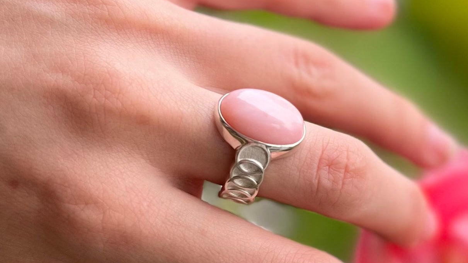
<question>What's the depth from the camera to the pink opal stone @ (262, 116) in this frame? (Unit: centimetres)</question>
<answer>roughly 24.5cm</answer>
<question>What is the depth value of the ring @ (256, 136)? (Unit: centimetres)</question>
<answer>roughly 24.5cm</answer>
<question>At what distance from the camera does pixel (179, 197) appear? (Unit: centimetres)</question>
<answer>roughly 25.2cm</answer>
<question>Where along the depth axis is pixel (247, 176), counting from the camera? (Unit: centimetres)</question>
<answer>roughly 24.8cm</answer>
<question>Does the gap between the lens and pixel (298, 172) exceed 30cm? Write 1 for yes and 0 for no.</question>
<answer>0</answer>
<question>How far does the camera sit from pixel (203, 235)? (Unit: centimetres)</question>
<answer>roughly 24.9cm</answer>
